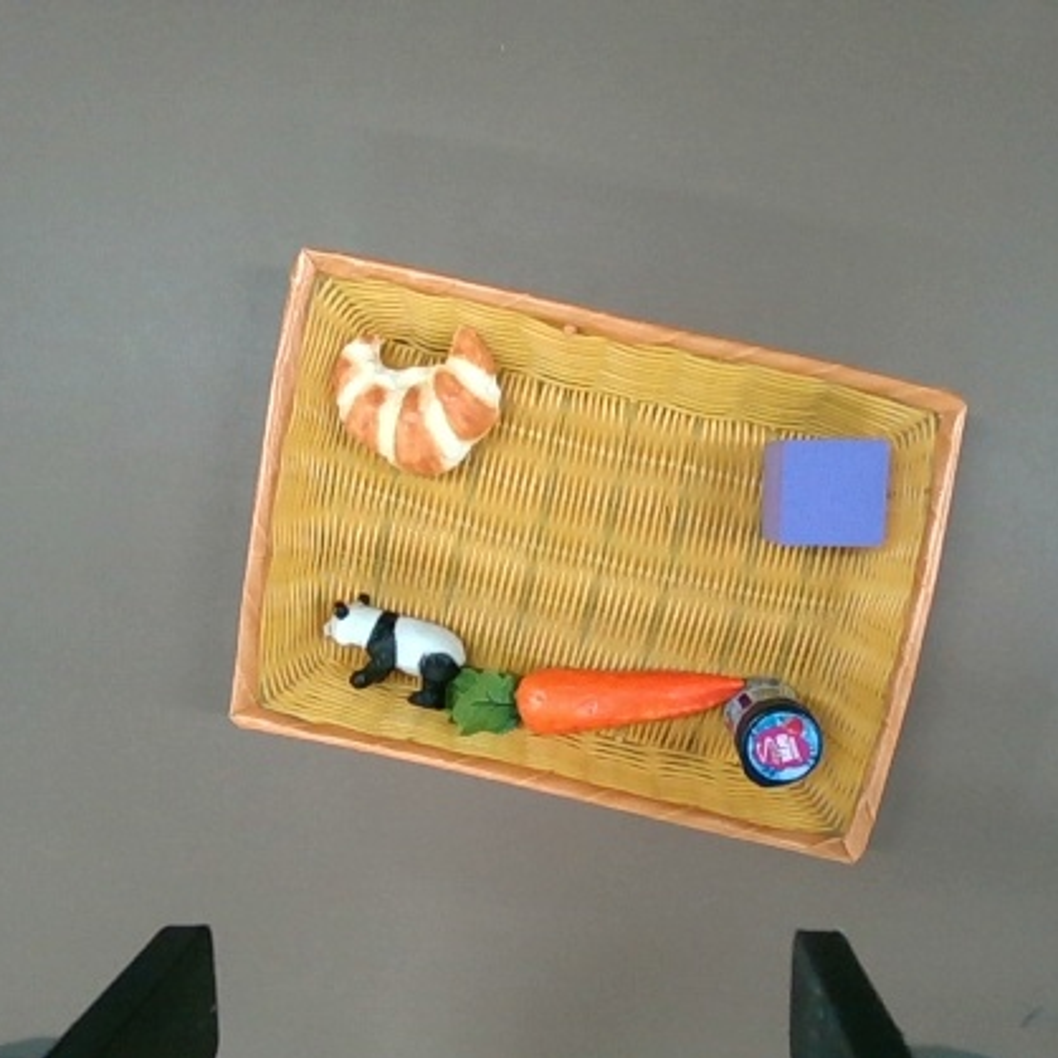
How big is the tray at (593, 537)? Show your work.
Real size ~ 40.2 cm
Edges: (259, 481), (923, 631)
Size in the image = sqrt((923 - 259)**2 + (631 - 481)**2) = 681 px
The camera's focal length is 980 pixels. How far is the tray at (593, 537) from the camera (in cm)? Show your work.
Depth = focal length * real size / size in the image = 980 * 40.2 / 681 = 57.9 cm
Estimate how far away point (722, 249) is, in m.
0.62
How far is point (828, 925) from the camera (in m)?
0.67
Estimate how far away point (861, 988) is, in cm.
13.0
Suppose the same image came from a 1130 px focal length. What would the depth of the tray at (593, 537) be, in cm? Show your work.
Depth = focal length * real size / size in the image = 1130 * 40.2 / 681 = 66.7 cm
